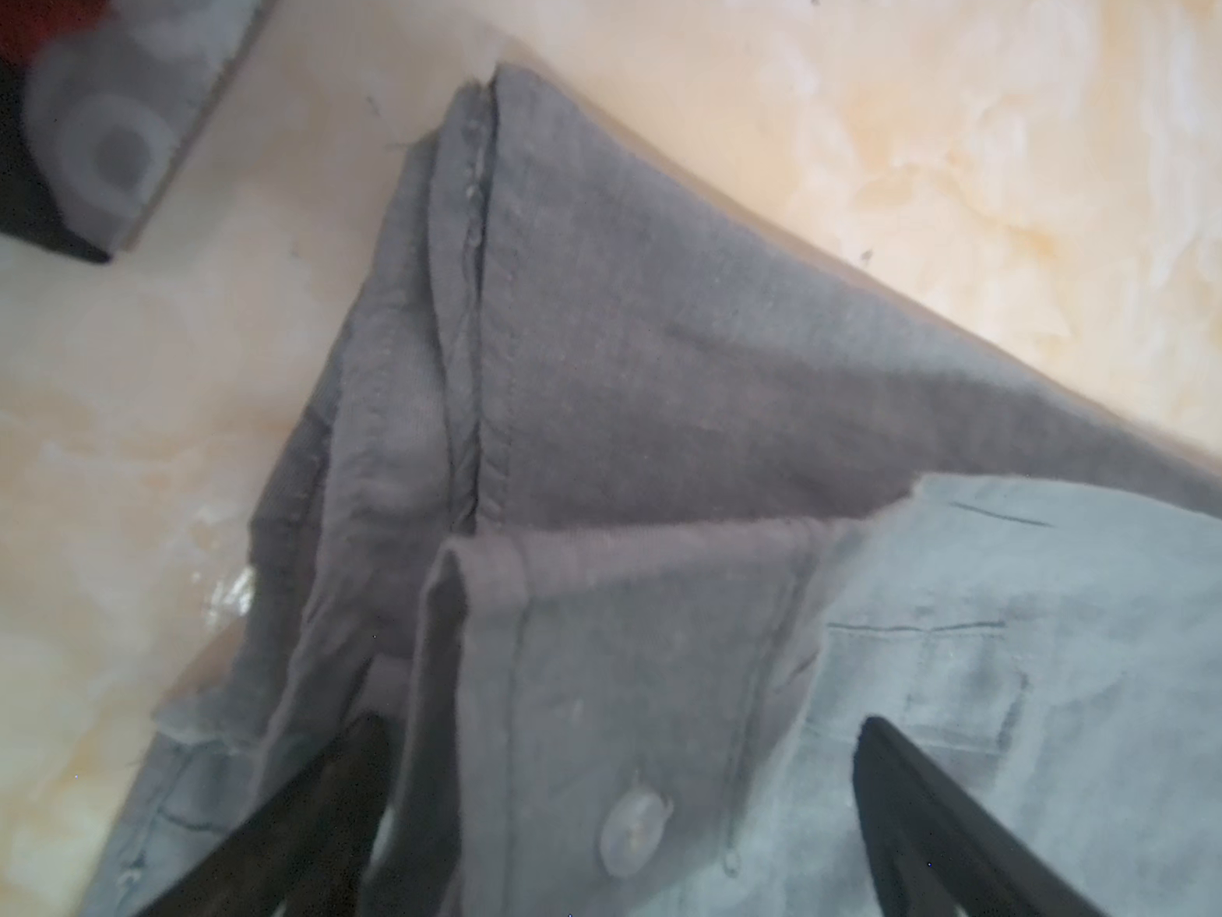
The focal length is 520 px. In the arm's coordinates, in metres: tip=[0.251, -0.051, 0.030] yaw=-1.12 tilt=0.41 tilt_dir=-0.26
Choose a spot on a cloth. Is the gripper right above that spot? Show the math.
Cloth: pixel (716, 444)
Spot straight below the gripper: (584, 681)
Offset right in the picture ~ 0.029 m
Offset up in the picture ~ 0.048 m
Picture right, in the arm's axes = (cos(yaw), sin(yaw)) = (cos(-1.12), sin(-1.12)) = (0.436, -0.900)
Picture up, in the arm's axes = (-sin(yaw), cos(yaw)) = (0.900, 0.436)
Move = offset right * picture right + offset up * picture up = 0.029 * (0.436, -0.900) + 0.048 * (0.900, 0.436) = (0.056, -0.005) m
New position = tip + move = (0.251, -0.051) + (0.056, -0.005) = (0.307, -0.056) m
Distance to move = sqrt(0.056**2 + (-0.005)**2) = 0.056 m
Lined up (within 0.02 m)? 0.056 >= 0.02, so no
